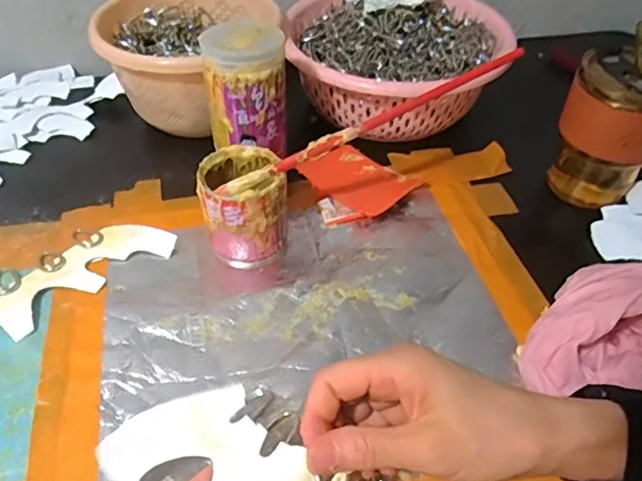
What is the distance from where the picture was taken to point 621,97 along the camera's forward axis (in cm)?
40.7

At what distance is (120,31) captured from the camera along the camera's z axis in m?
0.53

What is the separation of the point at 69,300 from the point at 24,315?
3.2cm

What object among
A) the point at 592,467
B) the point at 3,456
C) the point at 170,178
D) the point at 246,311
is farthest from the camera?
the point at 170,178

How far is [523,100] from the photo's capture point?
0.68 meters

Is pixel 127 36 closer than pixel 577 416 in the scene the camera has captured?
No

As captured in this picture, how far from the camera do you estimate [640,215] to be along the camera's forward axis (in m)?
0.46

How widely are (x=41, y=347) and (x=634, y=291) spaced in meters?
0.39

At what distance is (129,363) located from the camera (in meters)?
0.36

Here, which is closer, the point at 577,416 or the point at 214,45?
the point at 577,416

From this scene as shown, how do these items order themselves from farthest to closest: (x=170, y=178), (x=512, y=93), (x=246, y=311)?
(x=512, y=93)
(x=170, y=178)
(x=246, y=311)

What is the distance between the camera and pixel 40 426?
329mm

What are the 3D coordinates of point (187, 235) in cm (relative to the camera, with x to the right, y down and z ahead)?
(-11.2, -0.4, 45.3)

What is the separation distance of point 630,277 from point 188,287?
304 mm

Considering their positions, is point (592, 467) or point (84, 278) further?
point (84, 278)

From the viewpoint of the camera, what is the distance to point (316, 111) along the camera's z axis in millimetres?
571

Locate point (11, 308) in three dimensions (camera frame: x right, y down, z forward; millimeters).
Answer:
(-228, 50, 390)

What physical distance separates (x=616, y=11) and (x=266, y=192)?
1.735ft

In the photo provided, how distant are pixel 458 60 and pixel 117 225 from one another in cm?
34.8

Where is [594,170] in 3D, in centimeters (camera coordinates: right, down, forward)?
(22.5, -5.7, 46.2)

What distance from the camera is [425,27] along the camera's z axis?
0.56 metres

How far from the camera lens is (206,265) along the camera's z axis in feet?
1.41

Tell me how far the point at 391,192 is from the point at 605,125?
17.1cm
